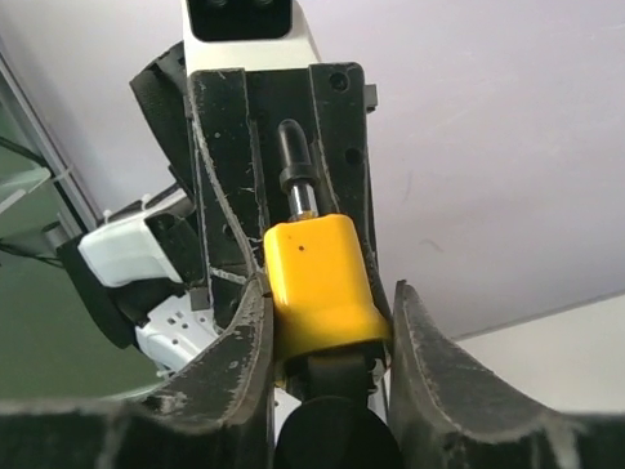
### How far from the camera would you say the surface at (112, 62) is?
Maybe 65.0 centimeters.

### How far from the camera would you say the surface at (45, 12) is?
Maybe 62.5 centimeters.

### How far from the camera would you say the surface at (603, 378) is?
Maybe 60.9 centimeters.

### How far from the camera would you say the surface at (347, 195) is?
Maybe 19.9 centimeters.

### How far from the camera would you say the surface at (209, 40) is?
Maybe 22.6 centimeters.

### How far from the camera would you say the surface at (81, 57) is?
Maybe 64.9 centimeters.

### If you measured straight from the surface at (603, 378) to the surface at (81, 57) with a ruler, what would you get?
About 69.9 centimeters.

